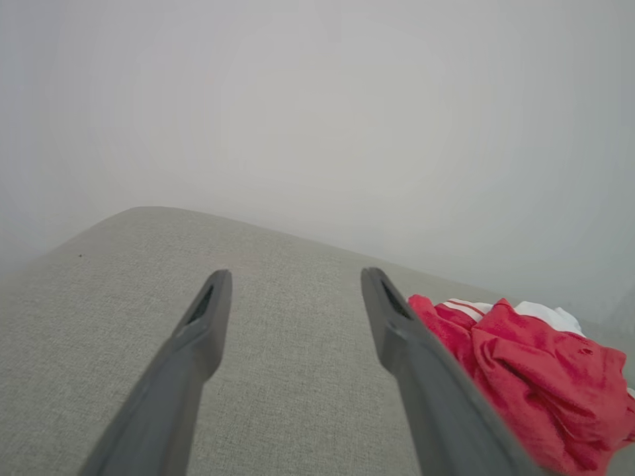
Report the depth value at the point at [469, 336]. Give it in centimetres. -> ~31.3cm
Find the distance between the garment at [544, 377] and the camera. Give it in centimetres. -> ~24.7cm
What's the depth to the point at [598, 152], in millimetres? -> ~625mm
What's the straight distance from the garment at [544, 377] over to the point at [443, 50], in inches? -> ~21.1in
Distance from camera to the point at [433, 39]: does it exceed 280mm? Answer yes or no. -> yes
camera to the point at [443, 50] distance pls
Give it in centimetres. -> ~56.9cm
